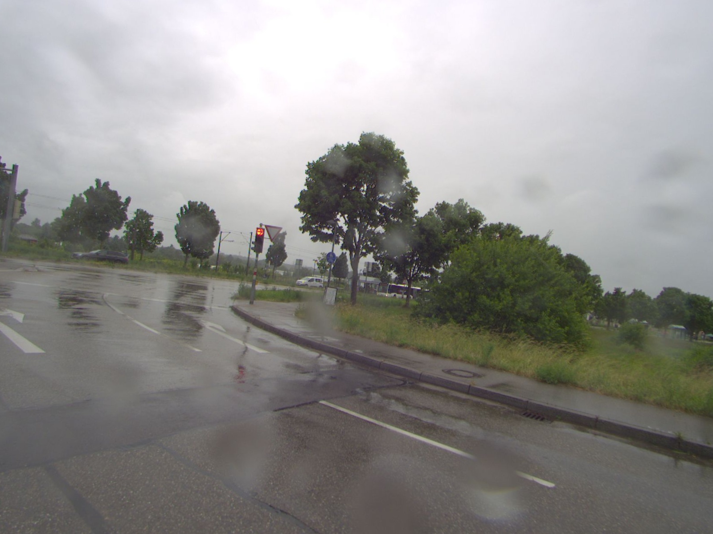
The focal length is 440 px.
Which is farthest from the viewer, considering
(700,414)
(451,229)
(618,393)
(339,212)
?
(451,229)

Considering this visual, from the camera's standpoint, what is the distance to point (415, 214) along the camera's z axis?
25755 mm

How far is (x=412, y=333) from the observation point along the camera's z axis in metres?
12.3

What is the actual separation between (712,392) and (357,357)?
6326 mm

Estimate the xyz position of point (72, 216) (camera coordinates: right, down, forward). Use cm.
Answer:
(-3993, -677, 6181)

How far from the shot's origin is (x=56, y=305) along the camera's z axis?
11.0 metres

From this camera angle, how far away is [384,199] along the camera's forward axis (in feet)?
85.0

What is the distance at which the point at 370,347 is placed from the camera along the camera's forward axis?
10682 millimetres

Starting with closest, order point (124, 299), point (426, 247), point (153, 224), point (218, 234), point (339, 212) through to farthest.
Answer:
point (124, 299)
point (339, 212)
point (426, 247)
point (218, 234)
point (153, 224)

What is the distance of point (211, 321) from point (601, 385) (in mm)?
9829

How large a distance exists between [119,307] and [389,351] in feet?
26.2

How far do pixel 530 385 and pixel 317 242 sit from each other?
20.7m

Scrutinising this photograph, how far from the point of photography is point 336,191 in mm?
24047

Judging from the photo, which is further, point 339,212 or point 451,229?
point 451,229

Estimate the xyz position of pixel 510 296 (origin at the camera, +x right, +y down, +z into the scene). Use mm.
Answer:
(6478, 1193, 18435)

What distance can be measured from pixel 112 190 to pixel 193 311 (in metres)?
44.6

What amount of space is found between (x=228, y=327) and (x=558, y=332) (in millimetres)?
13609

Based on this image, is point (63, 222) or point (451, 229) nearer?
point (451, 229)

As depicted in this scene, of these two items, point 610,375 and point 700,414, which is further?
point 610,375

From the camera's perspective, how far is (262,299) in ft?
77.2

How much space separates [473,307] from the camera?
2012 cm

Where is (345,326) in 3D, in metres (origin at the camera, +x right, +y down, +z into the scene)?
(-0.34, 1.82, 13.85)

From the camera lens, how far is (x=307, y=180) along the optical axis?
26345mm
